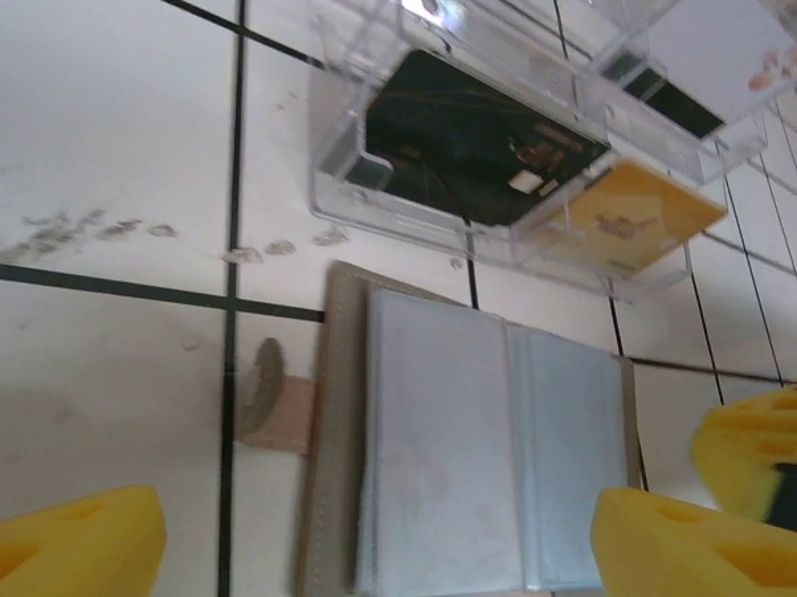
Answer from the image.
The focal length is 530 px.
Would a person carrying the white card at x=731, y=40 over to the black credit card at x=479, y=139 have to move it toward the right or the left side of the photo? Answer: left
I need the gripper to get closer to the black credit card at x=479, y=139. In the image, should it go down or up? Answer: up
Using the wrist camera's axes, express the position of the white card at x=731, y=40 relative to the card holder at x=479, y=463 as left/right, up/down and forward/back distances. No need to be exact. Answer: right: 10 cm, up: 16 cm and forward: 3 cm
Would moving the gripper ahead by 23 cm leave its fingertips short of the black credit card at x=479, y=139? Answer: no
